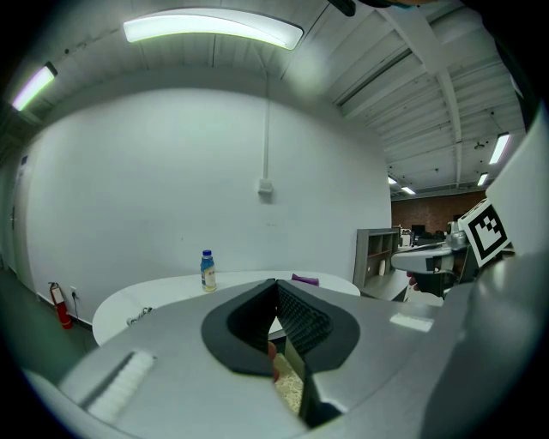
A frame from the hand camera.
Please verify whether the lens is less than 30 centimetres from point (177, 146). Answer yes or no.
No.

